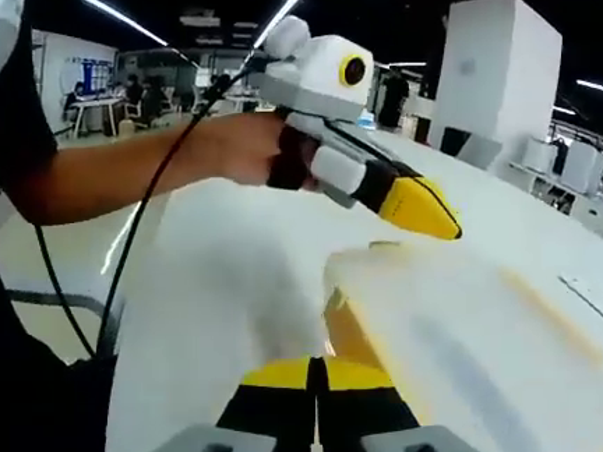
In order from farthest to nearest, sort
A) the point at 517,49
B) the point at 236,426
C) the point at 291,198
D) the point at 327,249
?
1. the point at 517,49
2. the point at 291,198
3. the point at 327,249
4. the point at 236,426

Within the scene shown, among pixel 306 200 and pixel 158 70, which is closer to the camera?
pixel 306 200

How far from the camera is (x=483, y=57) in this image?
91.09 inches

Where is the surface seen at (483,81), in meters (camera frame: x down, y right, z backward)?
(-1.530, 1.882, -2.383)

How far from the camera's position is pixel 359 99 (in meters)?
0.224

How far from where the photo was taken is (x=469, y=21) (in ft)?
7.814

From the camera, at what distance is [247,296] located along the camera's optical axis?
29.3 centimetres

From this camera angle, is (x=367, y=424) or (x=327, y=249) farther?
(x=327, y=249)

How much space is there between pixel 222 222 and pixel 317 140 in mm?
309

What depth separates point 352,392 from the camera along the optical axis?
0.081 m

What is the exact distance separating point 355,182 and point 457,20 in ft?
12.844

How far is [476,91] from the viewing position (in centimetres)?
250.9

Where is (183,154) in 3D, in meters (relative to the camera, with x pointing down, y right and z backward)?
(-0.062, -0.102, -0.236)

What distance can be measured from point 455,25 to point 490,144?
1682 millimetres

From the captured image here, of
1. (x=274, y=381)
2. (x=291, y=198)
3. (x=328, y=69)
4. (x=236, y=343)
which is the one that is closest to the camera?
(x=274, y=381)

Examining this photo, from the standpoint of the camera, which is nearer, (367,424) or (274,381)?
(367,424)

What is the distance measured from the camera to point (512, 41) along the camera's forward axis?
1914mm

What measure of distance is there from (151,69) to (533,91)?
21.189 feet

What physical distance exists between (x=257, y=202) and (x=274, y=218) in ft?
0.282

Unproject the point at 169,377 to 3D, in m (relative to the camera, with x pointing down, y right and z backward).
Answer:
(0.112, -0.099, -0.183)

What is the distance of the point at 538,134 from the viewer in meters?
2.327

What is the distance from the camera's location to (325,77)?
7.83 inches

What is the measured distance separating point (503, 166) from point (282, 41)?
3.017m
